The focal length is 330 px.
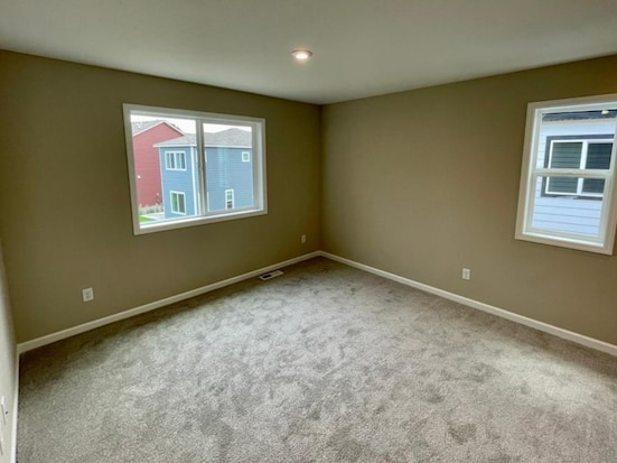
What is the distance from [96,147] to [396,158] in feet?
10.3

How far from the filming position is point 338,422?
1980mm

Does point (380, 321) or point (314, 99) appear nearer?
point (380, 321)

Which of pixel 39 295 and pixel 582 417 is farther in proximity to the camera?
pixel 39 295

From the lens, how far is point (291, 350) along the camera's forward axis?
276 centimetres

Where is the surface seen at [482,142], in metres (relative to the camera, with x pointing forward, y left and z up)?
(3.22, -1.74, 0.89)

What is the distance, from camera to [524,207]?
3.02m

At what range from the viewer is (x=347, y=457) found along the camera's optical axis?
1.74m

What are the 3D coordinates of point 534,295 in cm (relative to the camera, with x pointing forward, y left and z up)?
(304, -216, -61)

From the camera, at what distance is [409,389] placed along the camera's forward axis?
225cm

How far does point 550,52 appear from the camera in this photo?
7.83ft

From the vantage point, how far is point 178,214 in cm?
380

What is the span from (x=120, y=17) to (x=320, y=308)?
285 centimetres

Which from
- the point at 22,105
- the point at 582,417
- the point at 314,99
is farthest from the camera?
the point at 314,99

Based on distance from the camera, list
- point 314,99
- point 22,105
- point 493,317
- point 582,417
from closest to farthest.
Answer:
point 582,417, point 22,105, point 493,317, point 314,99

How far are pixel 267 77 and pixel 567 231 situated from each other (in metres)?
3.16

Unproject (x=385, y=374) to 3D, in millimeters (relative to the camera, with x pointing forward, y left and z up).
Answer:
(2407, -575, -1058)

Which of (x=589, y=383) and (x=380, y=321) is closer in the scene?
(x=589, y=383)

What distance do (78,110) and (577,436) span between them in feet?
14.0

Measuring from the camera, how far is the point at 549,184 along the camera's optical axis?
2935 mm

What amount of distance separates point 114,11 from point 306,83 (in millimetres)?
1982

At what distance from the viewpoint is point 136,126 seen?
331cm

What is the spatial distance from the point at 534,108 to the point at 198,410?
3.56 m
